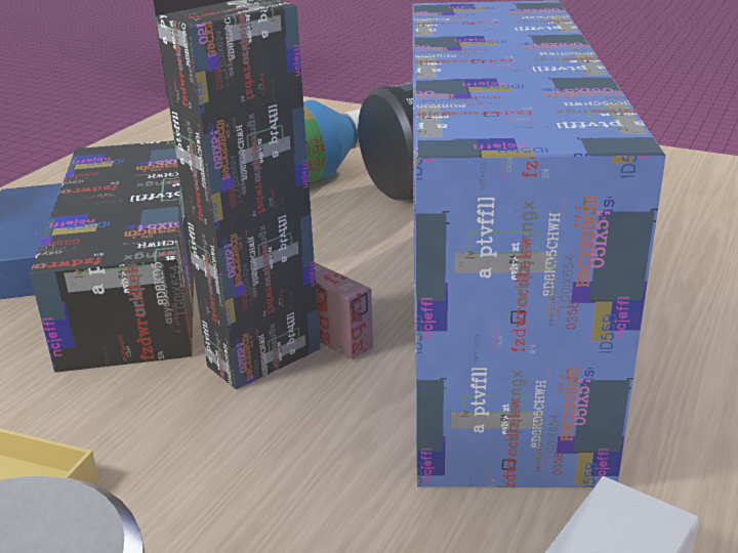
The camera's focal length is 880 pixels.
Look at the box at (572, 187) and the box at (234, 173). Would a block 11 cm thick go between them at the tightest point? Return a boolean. False
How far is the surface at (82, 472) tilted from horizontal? 90°.
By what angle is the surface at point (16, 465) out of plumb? 89°.
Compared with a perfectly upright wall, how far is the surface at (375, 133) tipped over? 0°.
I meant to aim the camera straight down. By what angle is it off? 61°.
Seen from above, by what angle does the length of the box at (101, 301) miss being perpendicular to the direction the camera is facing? 81°.
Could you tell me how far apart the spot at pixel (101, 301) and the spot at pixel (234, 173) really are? 11 cm.
